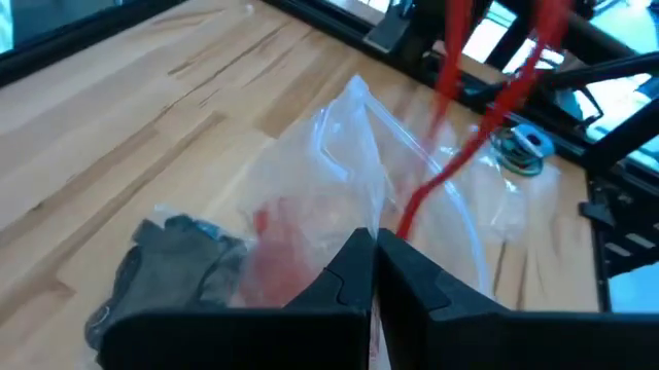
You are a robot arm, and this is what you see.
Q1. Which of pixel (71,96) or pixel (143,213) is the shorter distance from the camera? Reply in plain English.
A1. Pixel (143,213) is nearer.

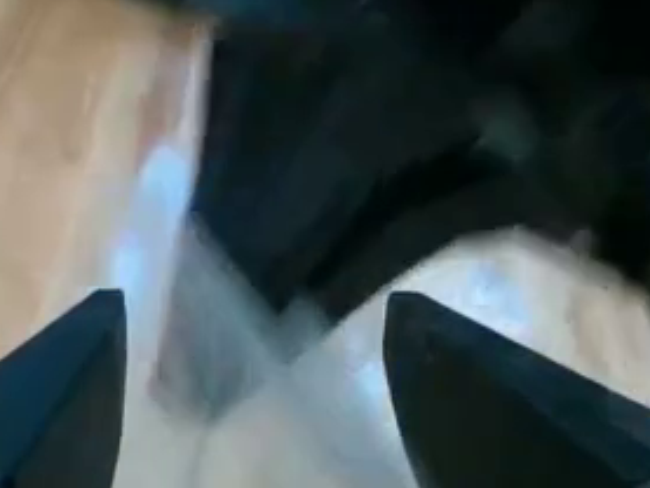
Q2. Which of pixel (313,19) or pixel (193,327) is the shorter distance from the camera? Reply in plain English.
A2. Pixel (313,19) is nearer.

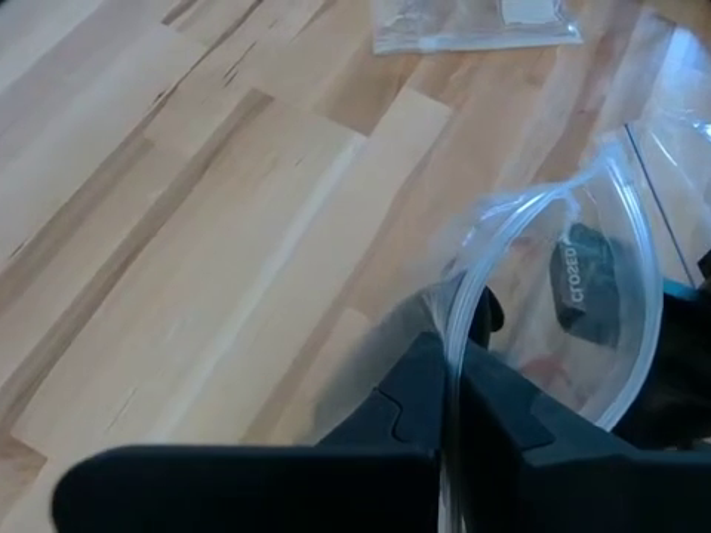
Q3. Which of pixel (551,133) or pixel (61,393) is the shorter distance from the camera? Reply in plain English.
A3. Pixel (61,393) is nearer.

